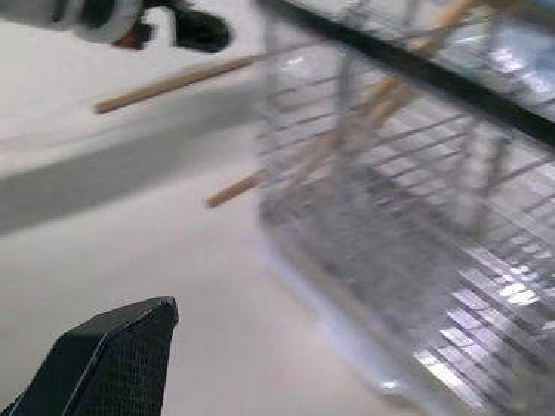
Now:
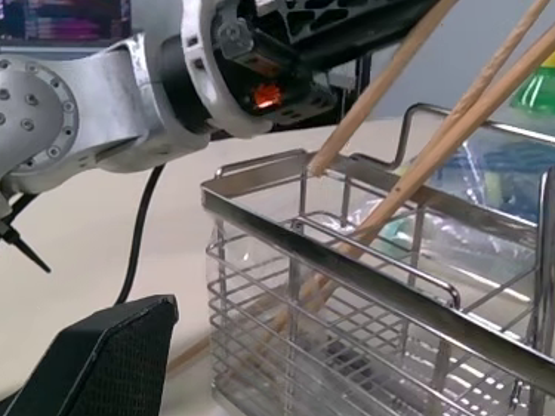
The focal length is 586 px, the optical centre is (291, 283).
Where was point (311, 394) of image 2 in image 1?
[358, 216]
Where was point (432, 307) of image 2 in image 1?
[503, 104]
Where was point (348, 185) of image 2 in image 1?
out of view
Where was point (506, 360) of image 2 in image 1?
out of view
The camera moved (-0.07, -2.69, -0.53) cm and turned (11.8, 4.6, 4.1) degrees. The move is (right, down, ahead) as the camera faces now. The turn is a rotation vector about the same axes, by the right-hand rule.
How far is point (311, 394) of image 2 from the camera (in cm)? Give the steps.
In image 1: (358, 216)
Lens distortion: small
Corrected for the turn = (358, 216) rotated by (-11.8, -4.6, -4.1) degrees = (310, 334)
Shift in y = 334 - 394 = -60 px
Pixels from centre = 334 - 283 = 51 px
Depth = (focal length · move down - pixels from centre · move ahead) / shift = (586 · (-2.69) - 51 · (-0.53)) / (-60) = (-1576.34 - (-27.03)) / (-60) = -1549.31 / (-60) = 25.8 cm
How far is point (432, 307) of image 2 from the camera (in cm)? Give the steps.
In image 1: (503, 104)
Lens distortion: small
Corrected for the turn = (503, 104) rotated by (-11.8, -4.6, -4.1) degrees = (435, 221)
Shift in y = 221 - 307 = -86 px
Pixels from centre = 221 - 283 = -62 px
Depth = (focal length · move down - pixels from centre · move ahead) / shift = (586 · (-2.69) - (-62) · (-0.53)) / (-86) = (-1576.34 - 32.86) / (-86) = -1609.2 / (-86) = 18.7 cm
